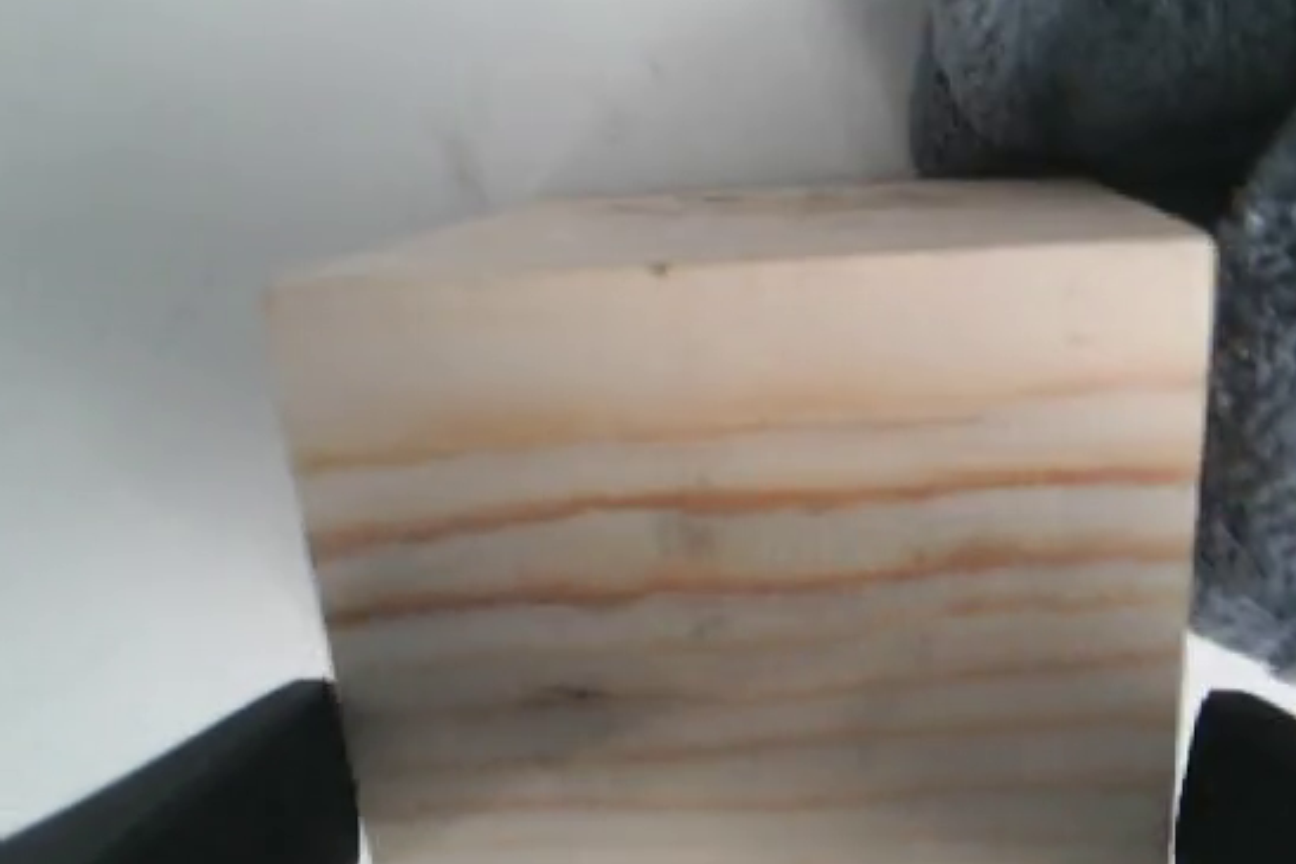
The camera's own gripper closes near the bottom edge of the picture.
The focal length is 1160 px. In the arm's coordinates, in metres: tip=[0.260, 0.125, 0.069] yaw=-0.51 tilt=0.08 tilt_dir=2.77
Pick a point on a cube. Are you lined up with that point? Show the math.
Cube: pixel (759, 576)
Spot straight below the gripper: (771, 831)
Error right in the picture: about -0.001 m
Error up in the picture: about 0.031 m
Picture right, in the arm's axes = (cos(yaw), sin(yaw)) = (cos(-0.51), sin(-0.51)) = (0.873, -0.488)
Picture up, in the arm's axes = (-sin(yaw), cos(yaw)) = (0.488, 0.873)
Move = error right * picture right + error up * picture up = -0.001 * (0.873, -0.488) + 0.031 * (0.488, 0.873) = (0.014, 0.028) m
Goal = tip + move = (0.260, 0.125) + (0.014, 0.028) = (0.274, 0.153) m
Distance to move = sqrt(0.014^2 + 0.028^2) = 0.031 m
Lined up (within 0.02 m)? 0.031 >= 0.02, so no
